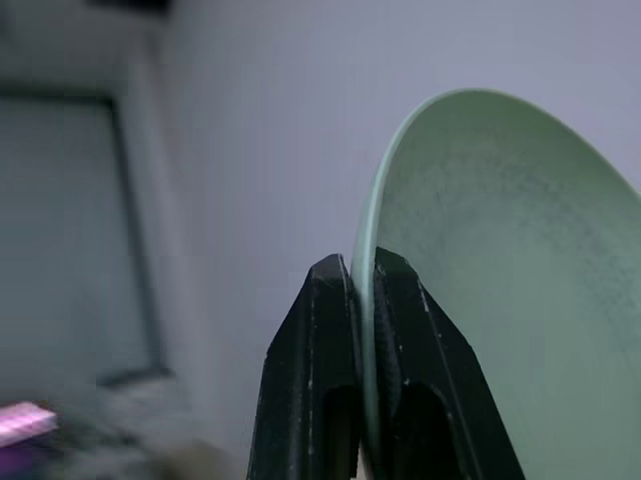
the spot at pixel (467, 126) observed depth - 14.0 cm
camera range to the spot at pixel (500, 306) - 14.1 cm
3D distance between the spot at pixel (331, 267) and the spot at pixel (369, 402) - 2.7 cm
more distant of the spot at pixel (602, 357) / the spot at pixel (475, 385) - the spot at pixel (602, 357)
distance camera to the spot at pixel (331, 267) - 8.1 cm
straight-line distance the spot at pixel (602, 357) to the spot at pixel (475, 385) - 14.2 cm
